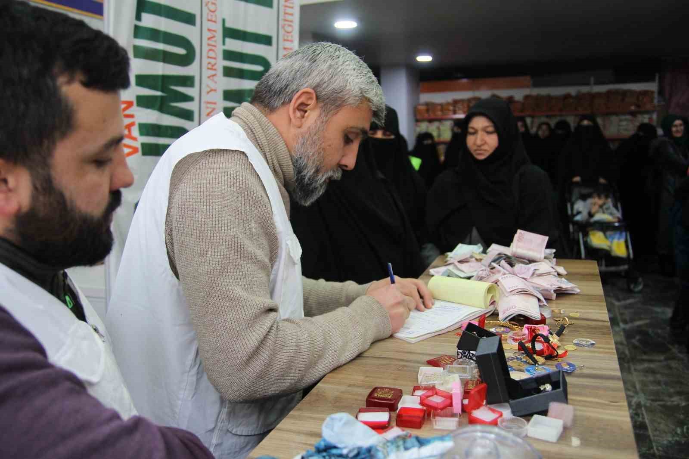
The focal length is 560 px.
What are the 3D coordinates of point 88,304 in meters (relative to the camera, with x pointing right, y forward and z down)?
(-0.55, 1.20, 0.16)

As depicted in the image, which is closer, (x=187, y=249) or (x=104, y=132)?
(x=104, y=132)

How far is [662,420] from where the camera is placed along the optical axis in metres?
3.45

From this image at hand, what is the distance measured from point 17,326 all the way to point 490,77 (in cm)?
1226

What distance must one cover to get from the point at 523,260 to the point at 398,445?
160 centimetres

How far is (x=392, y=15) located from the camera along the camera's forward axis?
22.9 ft

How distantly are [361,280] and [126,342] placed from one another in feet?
5.77

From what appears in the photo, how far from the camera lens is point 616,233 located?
6789 millimetres

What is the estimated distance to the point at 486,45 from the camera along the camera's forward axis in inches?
350

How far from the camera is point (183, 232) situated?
1.24 metres

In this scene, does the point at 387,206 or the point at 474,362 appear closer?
the point at 474,362

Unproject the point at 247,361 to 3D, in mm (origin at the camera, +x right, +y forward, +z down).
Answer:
(-209, 1205, 283)

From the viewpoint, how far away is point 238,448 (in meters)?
1.44

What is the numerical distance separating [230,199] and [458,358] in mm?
683

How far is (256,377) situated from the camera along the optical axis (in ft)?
4.01

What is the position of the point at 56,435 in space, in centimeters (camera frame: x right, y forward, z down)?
(-35, 69, 25)

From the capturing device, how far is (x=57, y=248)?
2.81 feet

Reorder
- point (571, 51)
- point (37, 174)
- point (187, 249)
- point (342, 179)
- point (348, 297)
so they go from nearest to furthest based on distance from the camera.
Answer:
point (37, 174) < point (187, 249) < point (348, 297) < point (342, 179) < point (571, 51)

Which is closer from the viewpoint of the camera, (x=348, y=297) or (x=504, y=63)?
(x=348, y=297)

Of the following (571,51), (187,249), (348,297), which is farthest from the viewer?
(571,51)

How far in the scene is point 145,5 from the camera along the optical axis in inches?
102

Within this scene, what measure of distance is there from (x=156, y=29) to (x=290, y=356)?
79.5 inches

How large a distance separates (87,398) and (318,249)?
233 cm
